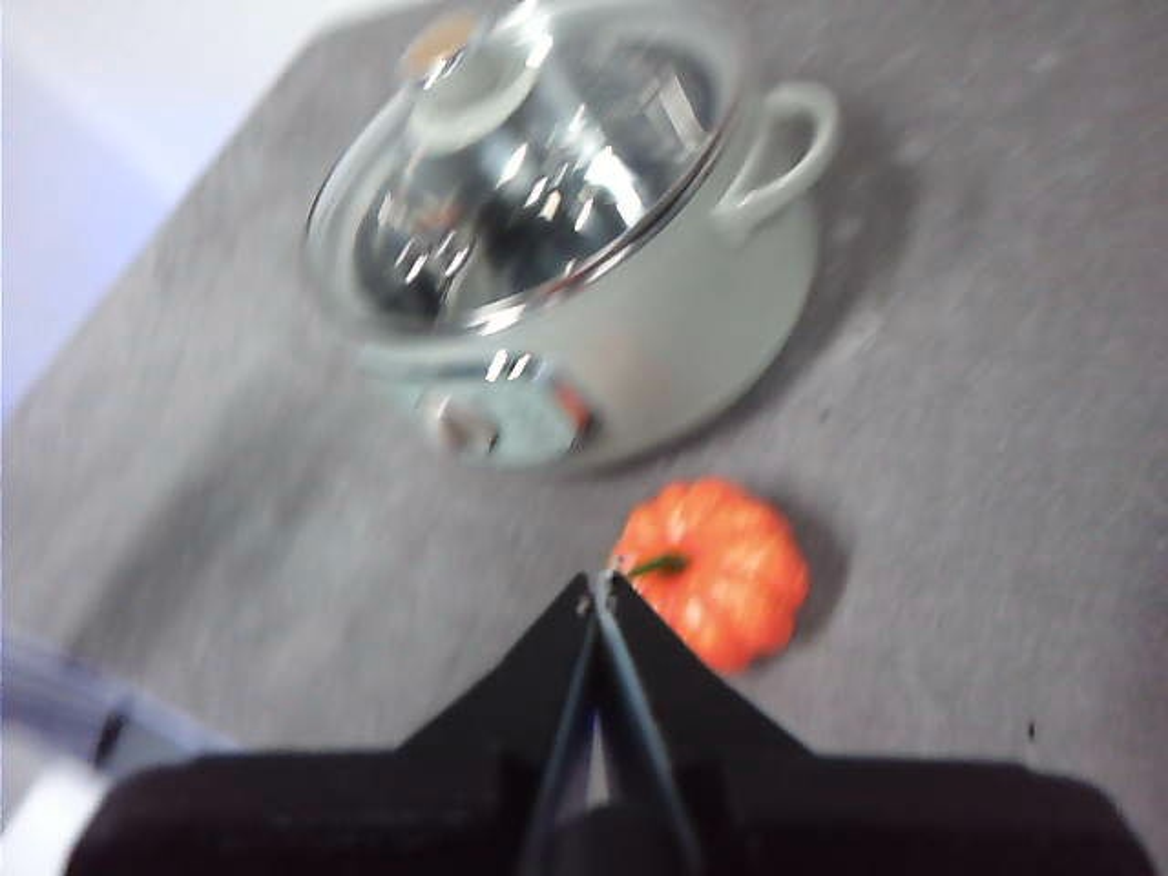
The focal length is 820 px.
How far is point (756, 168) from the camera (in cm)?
34.3
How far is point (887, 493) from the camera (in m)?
0.365
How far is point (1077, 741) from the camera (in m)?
0.286
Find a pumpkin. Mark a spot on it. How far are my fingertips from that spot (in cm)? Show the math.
Where the fingertips would meet: pixel (597, 594), depth ≈ 13.4 cm
Pumpkin: pixel (716, 568), depth ≈ 32.9 cm
Forward = object depth − fingertip depth = 32.9 − 13.4 = 19.5 cm
Right of the fingertips ≈ 4.7 cm
Down from the fingertips ≈ 2.8 cm
Straight-line distance = √(forward² + right² + down²) = √(19.5² + 4.7² + 2.8²) = 20.3 cm
